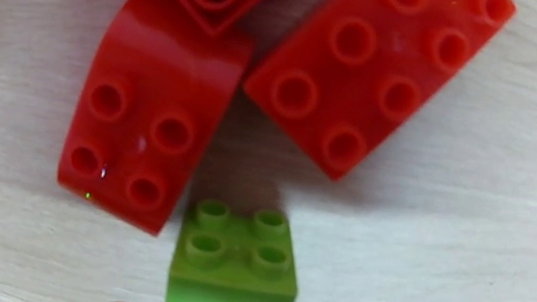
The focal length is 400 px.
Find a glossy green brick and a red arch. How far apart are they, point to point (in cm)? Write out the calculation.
Glossy green brick: at (232, 269), depth ≈ 9.1 cm
Red arch: at (150, 106), depth ≈ 8.4 cm
Offset across the image ≈ 4.2 cm
Depth offset = 9.1 − 8.4 = 0.7 cm
Distance = √(offset across the image² + depth offset²) = √(4.2² + 0.7²) = 4.3 cm
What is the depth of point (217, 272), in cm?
8.9
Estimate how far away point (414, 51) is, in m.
0.077
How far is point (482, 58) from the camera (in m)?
0.096
